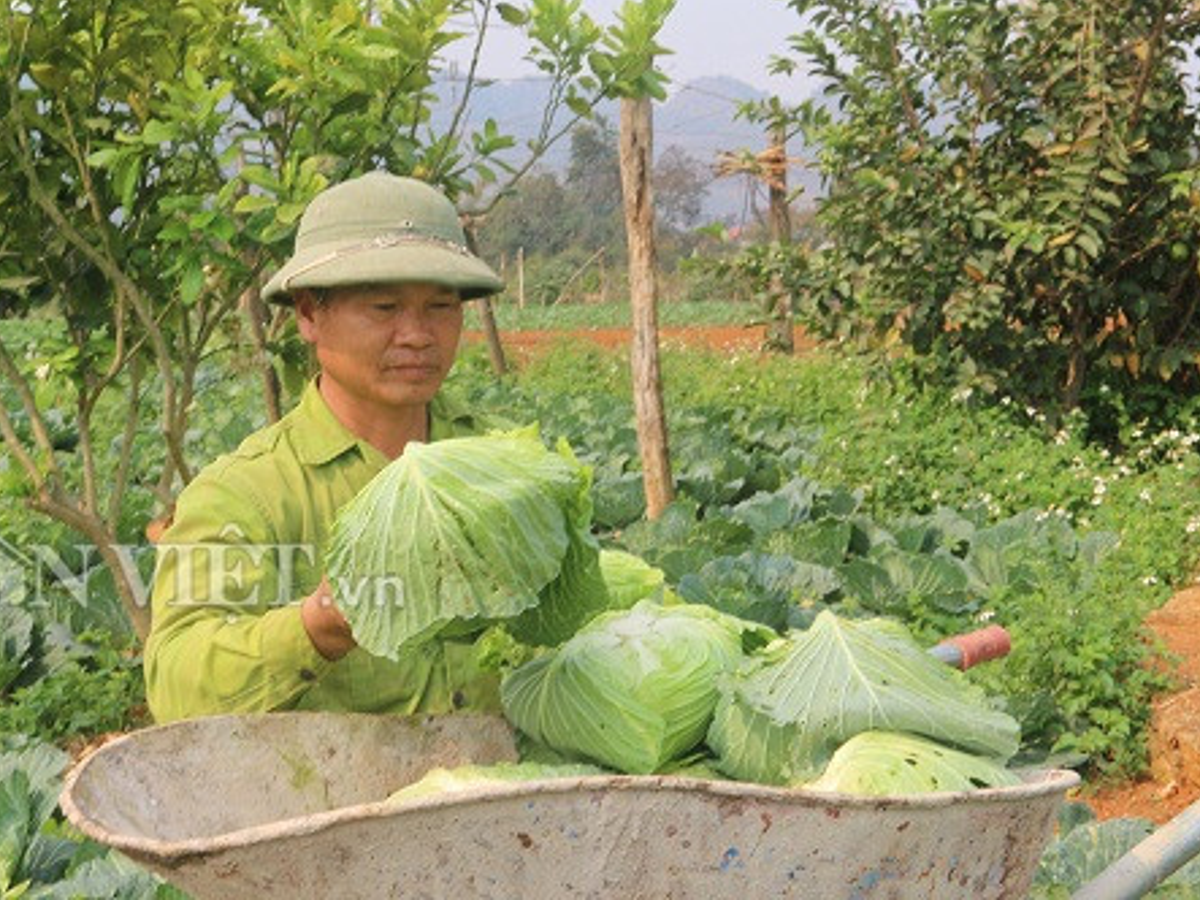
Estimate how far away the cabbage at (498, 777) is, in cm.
167.0
